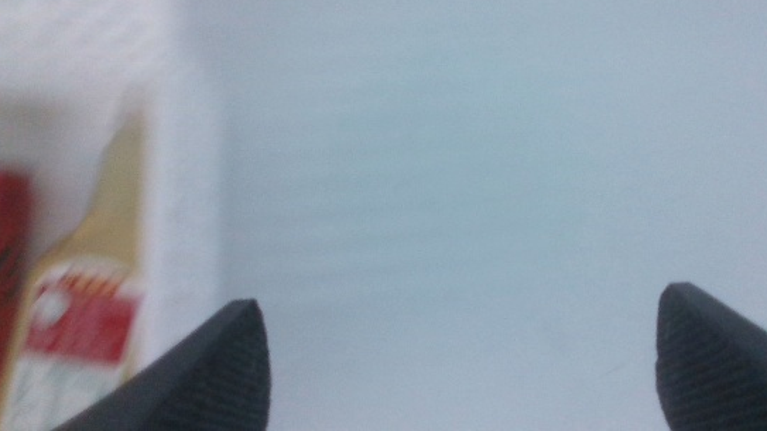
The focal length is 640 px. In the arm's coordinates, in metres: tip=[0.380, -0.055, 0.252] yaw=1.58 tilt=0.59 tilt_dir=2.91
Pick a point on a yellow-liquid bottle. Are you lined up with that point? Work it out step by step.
Yellow-liquid bottle: at (93, 274)
Spot straight below the gripper: (393, 324)
Gap right in the image ~ -0.124 m
Gap up in the image ~ 0.025 m
Image right, in the arm's axes = (cos(yaw), sin(yaw)) = (cos(1.58), sin(1.58)) = (-0.009, 1.000)
Image up, in the arm's axes = (-sin(yaw), cos(yaw)) = (-1.000, -0.009)
Move = gap right * image right + gap up * image up = -0.124 * (-0.009, 1.000) + 0.025 * (-1.000, -0.009) = (-0.024, -0.124) m
New position = tip + move = (0.380, -0.055) + (-0.024, -0.124) = (0.356, -0.179) m
Distance to move = sqrt((-0.024)**2 + (-0.124)**2) = 0.126 m
Lined up (within 0.02 m)? 0.126 >= 0.02, so no
